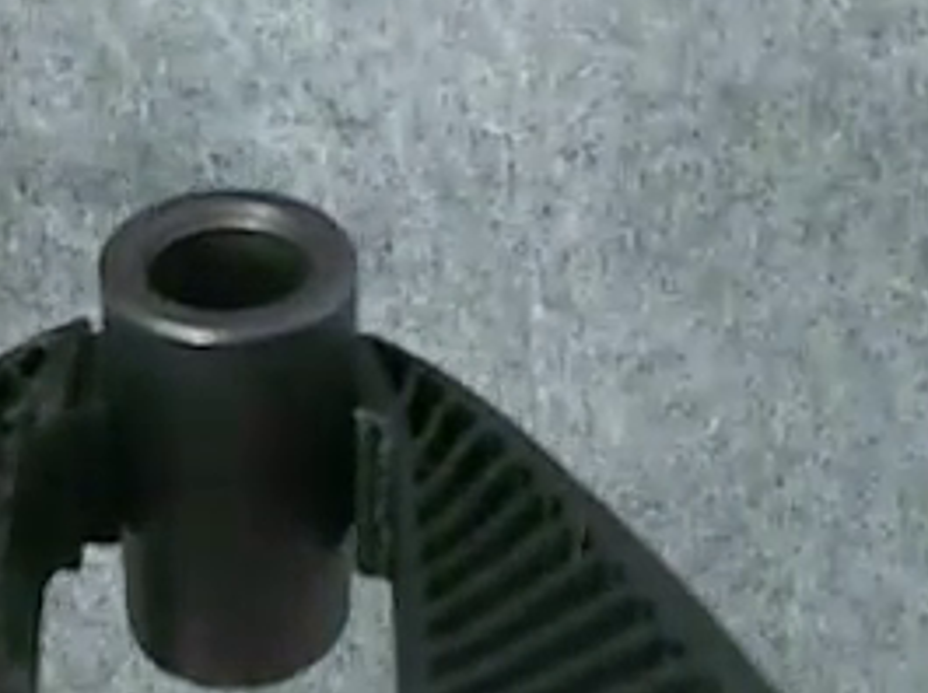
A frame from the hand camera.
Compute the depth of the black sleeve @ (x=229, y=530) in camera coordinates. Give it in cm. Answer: Around 12.5cm
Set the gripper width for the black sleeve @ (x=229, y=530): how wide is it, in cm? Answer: Around 1.8cm
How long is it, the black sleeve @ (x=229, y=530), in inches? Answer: Around 1.7in
